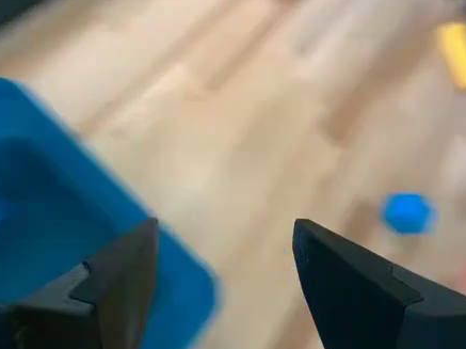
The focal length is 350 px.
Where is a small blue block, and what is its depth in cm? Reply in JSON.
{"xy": [407, 209], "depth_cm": 34.5}
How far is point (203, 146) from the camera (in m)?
0.301
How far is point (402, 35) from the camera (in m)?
0.433
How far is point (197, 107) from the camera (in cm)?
30.5
